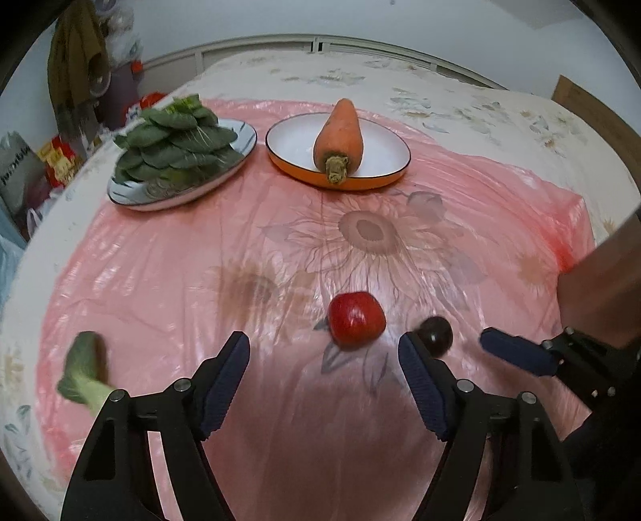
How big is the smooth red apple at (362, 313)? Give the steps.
True span: about 3.3 cm
Edges: (330, 330), (380, 305)
Span in the image = sqrt((380 - 330)^2 + (330 - 305)^2) = 56 px
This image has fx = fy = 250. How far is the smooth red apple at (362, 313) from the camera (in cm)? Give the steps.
Depth = focal length * true span / span in the image = 250 * 3.3 / 56 = 14.7 cm
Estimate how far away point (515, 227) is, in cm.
22.8
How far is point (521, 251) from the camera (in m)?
0.209
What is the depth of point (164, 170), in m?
0.170
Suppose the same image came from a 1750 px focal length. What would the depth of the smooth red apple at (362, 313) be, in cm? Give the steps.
Depth = focal length * true span / span in the image = 1750 * 3.3 / 56 = 103.1 cm
